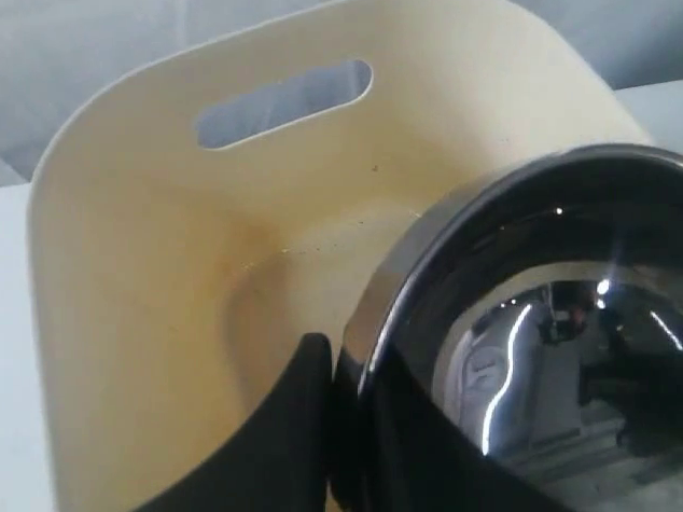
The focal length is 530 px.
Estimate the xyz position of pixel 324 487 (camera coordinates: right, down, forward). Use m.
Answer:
(-0.002, 0.028, 0.065)

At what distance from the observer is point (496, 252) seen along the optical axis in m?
0.134

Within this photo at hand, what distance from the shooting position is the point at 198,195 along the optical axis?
0.230 meters

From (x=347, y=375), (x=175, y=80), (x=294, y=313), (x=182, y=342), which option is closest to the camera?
(x=347, y=375)

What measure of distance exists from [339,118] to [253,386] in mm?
139

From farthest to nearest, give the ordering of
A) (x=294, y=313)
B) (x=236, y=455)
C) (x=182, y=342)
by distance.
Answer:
(x=294, y=313) → (x=182, y=342) → (x=236, y=455)

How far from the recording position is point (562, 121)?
181 mm

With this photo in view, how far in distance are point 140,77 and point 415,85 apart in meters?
0.111

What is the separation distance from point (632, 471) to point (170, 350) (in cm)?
16.4

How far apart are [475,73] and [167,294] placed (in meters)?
0.154

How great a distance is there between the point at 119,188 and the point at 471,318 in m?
0.130

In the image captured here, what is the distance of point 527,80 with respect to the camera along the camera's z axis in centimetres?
18.6

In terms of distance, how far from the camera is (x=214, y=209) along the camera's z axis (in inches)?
9.66

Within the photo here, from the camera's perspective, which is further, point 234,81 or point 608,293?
point 234,81

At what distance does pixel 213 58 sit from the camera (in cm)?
18.1

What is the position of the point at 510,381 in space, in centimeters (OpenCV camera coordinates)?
(4.3, 3.2, 13.7)

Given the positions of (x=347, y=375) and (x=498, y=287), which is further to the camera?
(x=498, y=287)

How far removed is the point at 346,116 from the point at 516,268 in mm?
125

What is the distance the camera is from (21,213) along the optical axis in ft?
1.069

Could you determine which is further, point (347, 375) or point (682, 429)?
point (682, 429)

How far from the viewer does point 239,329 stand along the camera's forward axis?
28.3cm

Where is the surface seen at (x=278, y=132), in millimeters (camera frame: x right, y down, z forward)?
(-27, -54, 227)

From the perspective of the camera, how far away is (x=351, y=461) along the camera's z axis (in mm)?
94
